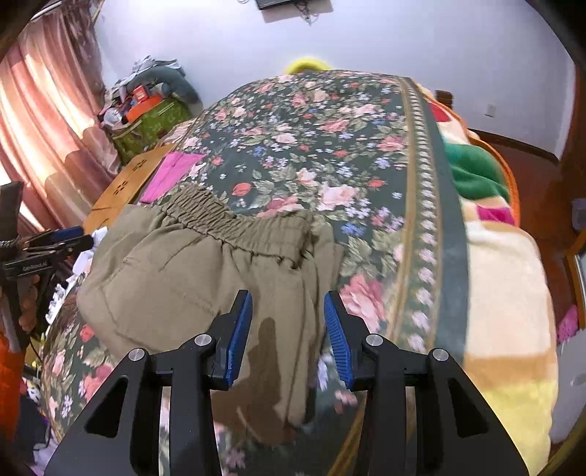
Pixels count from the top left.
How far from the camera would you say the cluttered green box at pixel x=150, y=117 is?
1.175 meters.
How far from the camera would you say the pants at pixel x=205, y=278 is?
0.162 meters.
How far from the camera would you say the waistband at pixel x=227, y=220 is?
0.221 meters.
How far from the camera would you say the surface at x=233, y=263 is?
0.181 meters.
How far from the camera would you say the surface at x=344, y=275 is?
0.197 meters.
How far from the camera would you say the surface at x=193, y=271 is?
0.165 meters.
